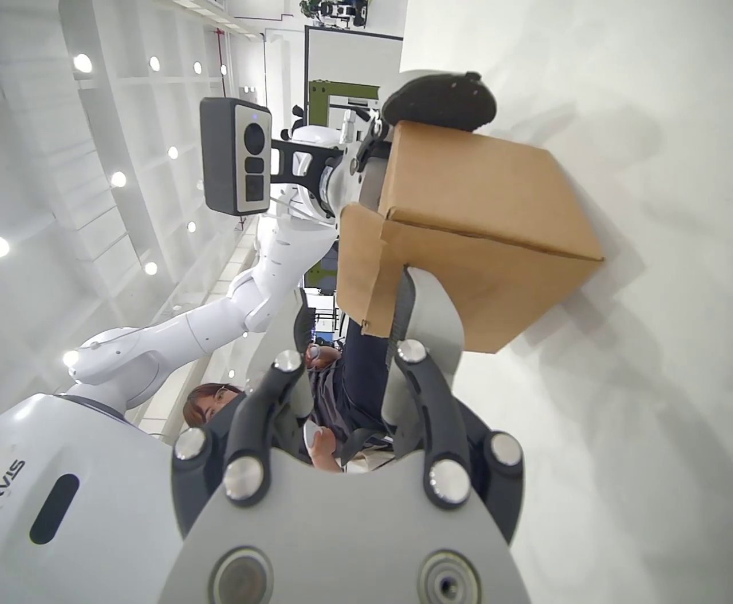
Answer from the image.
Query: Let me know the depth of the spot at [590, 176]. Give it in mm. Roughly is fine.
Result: 109mm
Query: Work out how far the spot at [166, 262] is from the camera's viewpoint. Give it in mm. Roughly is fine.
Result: 5300mm
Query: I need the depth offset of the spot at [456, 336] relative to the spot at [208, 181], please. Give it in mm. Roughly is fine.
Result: -80mm
